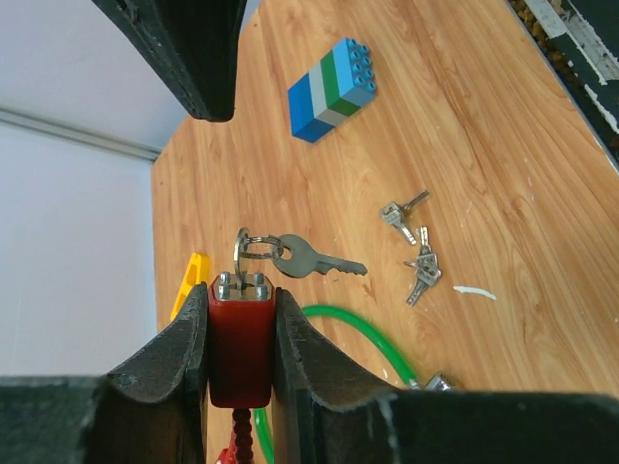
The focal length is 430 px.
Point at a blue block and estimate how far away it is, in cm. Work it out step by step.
Position in the image: (311, 129)
Opposite edges: (292, 86), (317, 140)
Size in the image = sqrt((317 - 292)**2 + (140 - 86)**2) = 60 px
Actual size ~ 7.1 cm
Depth = focal length * actual size / size in the image = 430 * 7.1 / 60 = 50.9 cm
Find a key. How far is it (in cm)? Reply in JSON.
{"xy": [308, 262], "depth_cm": 13.2}
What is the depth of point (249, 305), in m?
0.112
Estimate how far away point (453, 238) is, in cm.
34.0
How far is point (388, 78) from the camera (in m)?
0.422
